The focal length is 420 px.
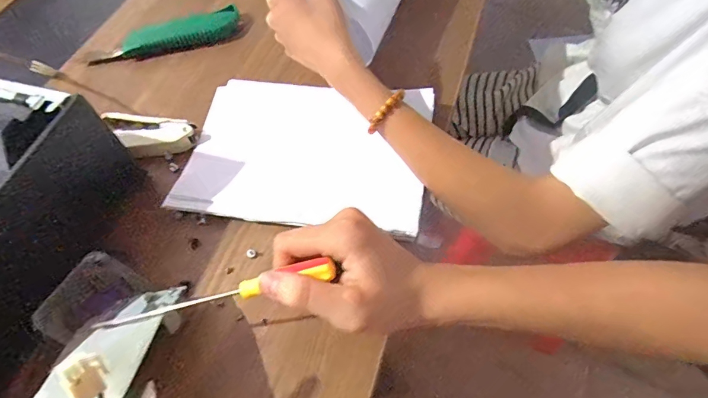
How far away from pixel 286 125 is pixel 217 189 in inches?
3.36

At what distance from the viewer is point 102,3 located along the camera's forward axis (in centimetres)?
82.0

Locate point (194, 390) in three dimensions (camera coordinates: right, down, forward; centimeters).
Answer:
(-11.7, 14.0, 30.6)

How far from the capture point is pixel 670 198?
287mm

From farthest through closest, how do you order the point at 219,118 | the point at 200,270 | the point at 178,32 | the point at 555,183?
1. the point at 178,32
2. the point at 219,118
3. the point at 200,270
4. the point at 555,183

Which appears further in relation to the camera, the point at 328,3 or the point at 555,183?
the point at 328,3

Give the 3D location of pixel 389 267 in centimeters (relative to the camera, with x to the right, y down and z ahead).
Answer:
(2.2, 4.3, 25.6)

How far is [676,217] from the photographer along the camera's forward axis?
301 millimetres

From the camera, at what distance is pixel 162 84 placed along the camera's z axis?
0.472 metres

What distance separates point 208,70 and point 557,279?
41.6cm

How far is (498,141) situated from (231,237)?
18.98 inches

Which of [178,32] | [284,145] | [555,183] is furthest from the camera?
[178,32]

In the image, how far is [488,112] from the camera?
0.665m

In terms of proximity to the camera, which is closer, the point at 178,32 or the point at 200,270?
the point at 200,270

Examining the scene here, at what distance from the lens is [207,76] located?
47.6 centimetres

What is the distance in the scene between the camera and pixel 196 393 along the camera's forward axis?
0.306m

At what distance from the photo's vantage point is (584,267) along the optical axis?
0.283 metres

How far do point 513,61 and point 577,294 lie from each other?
1.011 meters

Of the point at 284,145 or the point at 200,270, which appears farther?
the point at 284,145

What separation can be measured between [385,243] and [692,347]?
187 mm

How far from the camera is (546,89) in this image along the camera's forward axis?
0.626 meters

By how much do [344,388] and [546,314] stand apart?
142 mm

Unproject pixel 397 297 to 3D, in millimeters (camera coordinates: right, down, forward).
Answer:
(27, 61, 256)
